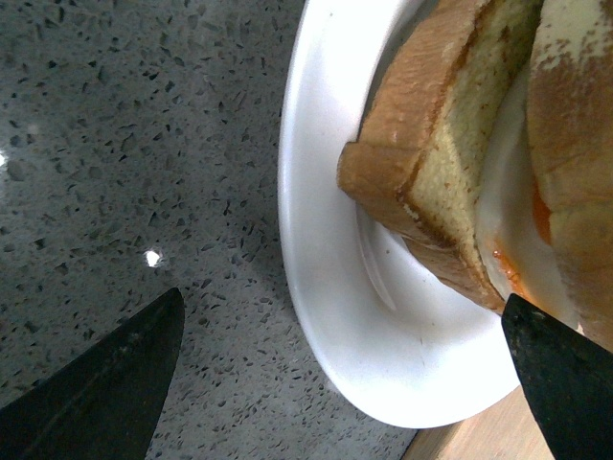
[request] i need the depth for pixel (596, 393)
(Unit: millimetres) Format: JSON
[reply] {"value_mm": 72}
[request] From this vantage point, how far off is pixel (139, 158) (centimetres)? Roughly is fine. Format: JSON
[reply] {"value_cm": 9}
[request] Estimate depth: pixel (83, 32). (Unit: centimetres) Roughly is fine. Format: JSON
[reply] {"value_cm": 8}
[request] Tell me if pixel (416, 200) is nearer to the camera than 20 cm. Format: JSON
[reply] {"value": true}
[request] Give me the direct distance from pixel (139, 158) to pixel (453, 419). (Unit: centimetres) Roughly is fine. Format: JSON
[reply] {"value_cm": 14}
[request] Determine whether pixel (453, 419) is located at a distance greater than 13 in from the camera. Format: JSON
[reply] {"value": false}
